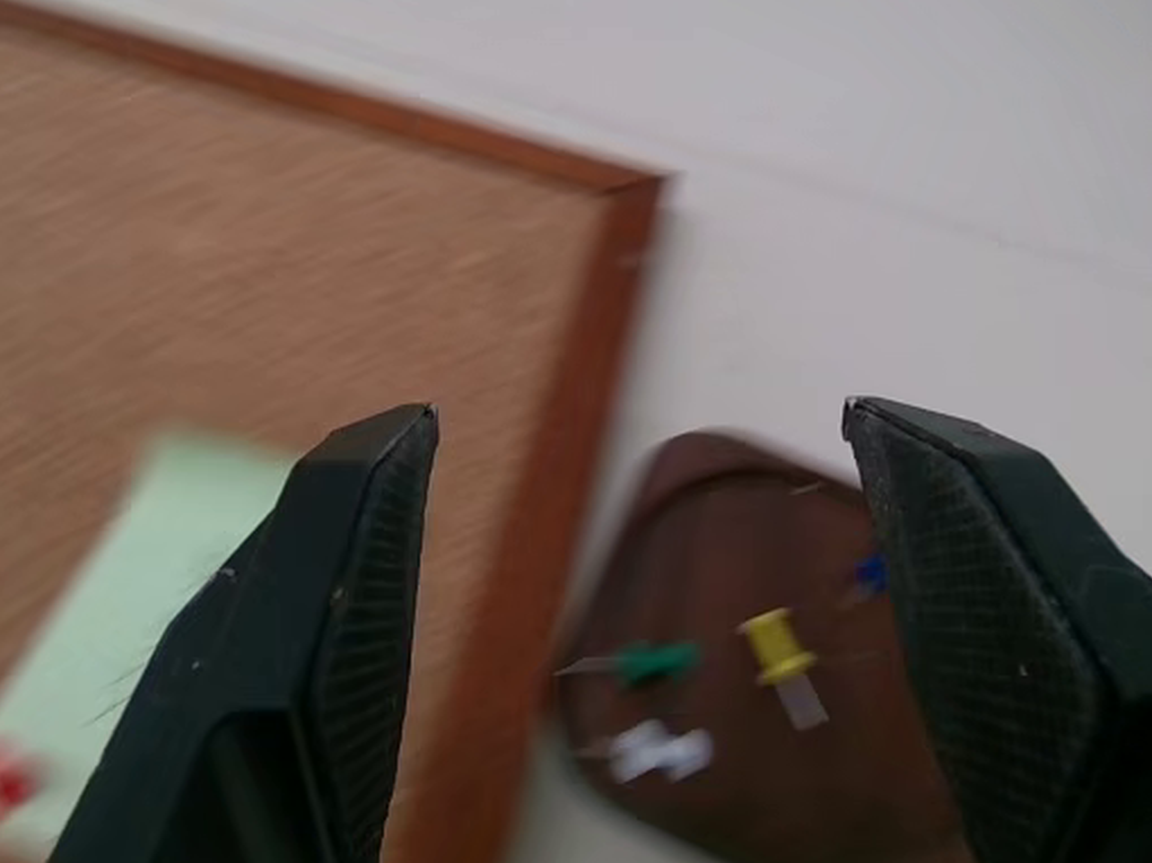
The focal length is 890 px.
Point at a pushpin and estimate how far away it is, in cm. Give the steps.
Pixel: (782, 660)
Opposite edges: (765, 613), (809, 726)
Span in the image = sqrt((809 - 765)^2 + (726 - 613)^2) = 121 px
Physical span ≈ 2.3 cm
Depth = focal length * physical span / span in the image = 890 * 2.3 / 121 = 16.9 cm
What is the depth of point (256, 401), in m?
0.194
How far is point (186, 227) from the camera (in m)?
0.225
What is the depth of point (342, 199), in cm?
24.2
